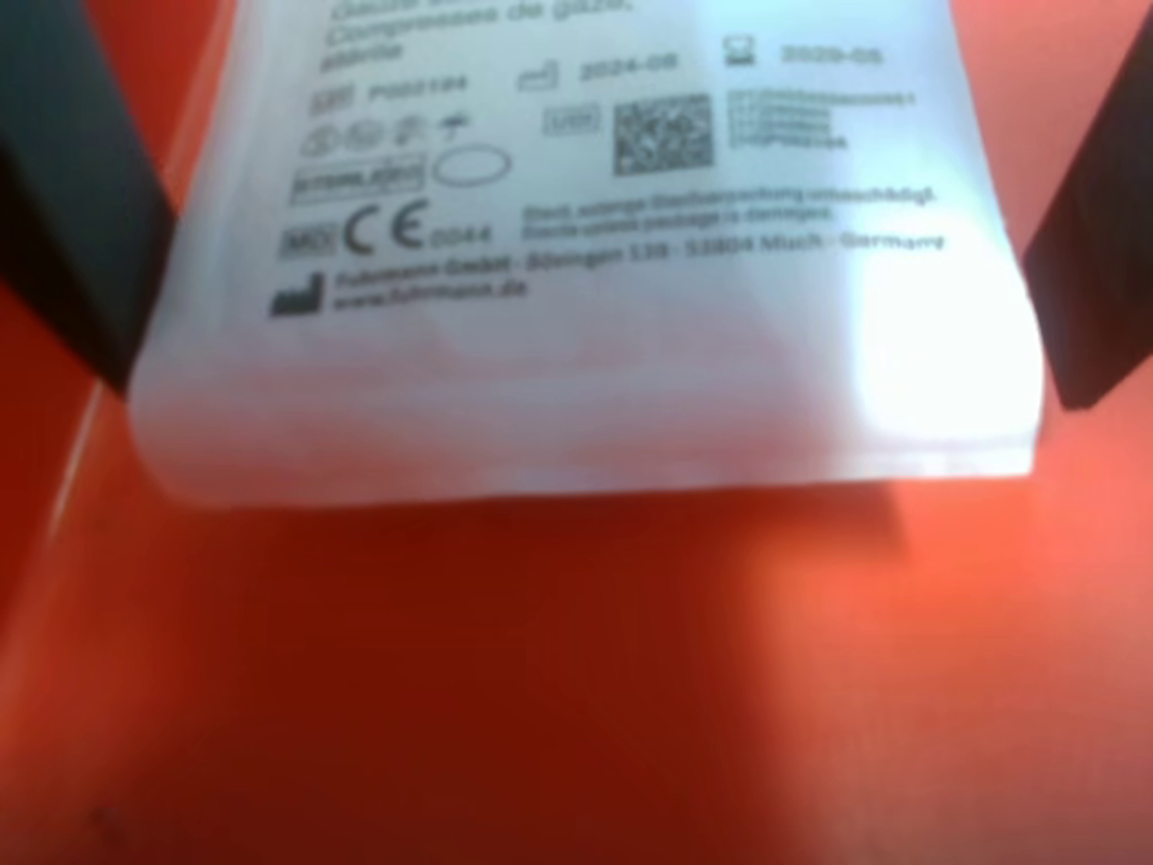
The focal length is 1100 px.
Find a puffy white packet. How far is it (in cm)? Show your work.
Location: (510, 247)
Endpoints: (173, 253), (1011, 253)
Size in the image = 1011 − 173 = 838 px
Physical size ≈ 6.9 cm
Distance from the camera = focal length × physical size ÷ size in the image = 1100 × 6.9 ÷ 838 = 9.1 cm
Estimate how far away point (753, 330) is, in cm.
8.2
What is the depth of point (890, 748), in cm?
9.2
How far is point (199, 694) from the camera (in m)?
0.10
